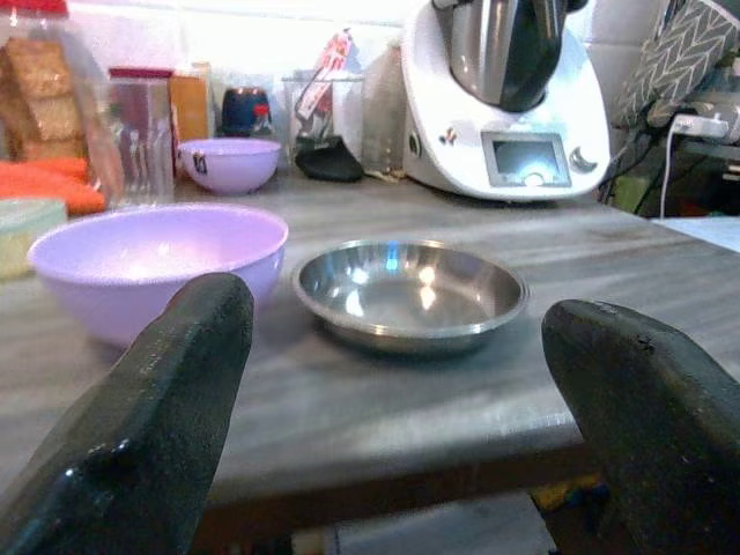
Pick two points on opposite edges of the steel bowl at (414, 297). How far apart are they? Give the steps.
Physical size ≈ 14.5 cm
Edge pixels: (297, 295), (526, 299)
Size in pixels = sqrt((526 - 297)^2 + (299 - 295)^2) = 229 px
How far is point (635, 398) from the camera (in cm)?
7.4
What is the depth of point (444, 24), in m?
0.686
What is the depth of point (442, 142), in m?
0.624
